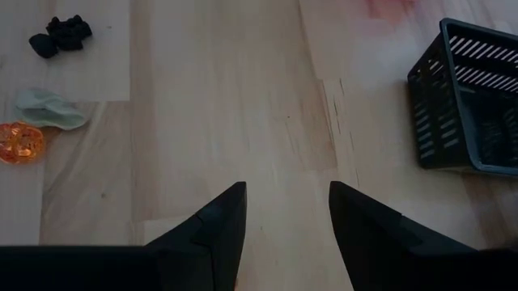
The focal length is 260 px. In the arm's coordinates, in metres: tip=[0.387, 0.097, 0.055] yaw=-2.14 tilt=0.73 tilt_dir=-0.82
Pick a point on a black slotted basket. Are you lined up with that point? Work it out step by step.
Black slotted basket: pixel (469, 102)
Spot straight below the gripper: (255, 208)
Gap right in the picture ≈ 0.198 m
Gap up in the picture ≈ 0.101 m
Picture right, in the arm's axes = (cos(yaw), sin(yaw)) = (cos(-2.14), sin(-2.14)) = (-0.539, -0.842)
Picture up, in the arm's axes = (-sin(yaw), cos(yaw)) = (0.842, -0.539)
Move = gap right × picture right + gap up × picture up = 0.198 × (-0.539, -0.842) + 0.101 × (0.842, -0.539) = (-0.022, -0.221) m
New position = tip + move = (0.387, 0.097) + (-0.022, -0.221) = (0.365, -0.124) m
Length of the move = √((-0.022)² + (-0.221)²) = 0.222 m
Lined up (within 0.02 m)? 0.222 ≥ 0.02, so no
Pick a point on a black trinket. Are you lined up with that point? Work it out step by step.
Black trinket: pixel (60, 34)
Spot straight below the gripper: (255, 208)
Gap right in the picture ≈ -0.131 m
Gap up in the picture ≈ 0.103 m
Picture right, in the arm's axes = (cos(yaw), sin(yaw)) = (cos(-2.14), sin(-2.14)) = (-0.539, -0.842)
Picture up, in the arm's axes = (-sin(yaw), cos(yaw)) = (0.842, -0.539)
Move = gap right × picture right + gap up × picture up = -0.131 × (-0.539, -0.842) + 0.103 × (0.842, -0.539) = (0.157, 0.055) m
New position = tip + move = (0.387, 0.097) + (0.157, 0.055) = (0.544, 0.152) m
Length of the move = √(0.157² + 0.055²) = 0.166 m
Lined up (within 0.02 m)? 0.166 ≥ 0.02, so no
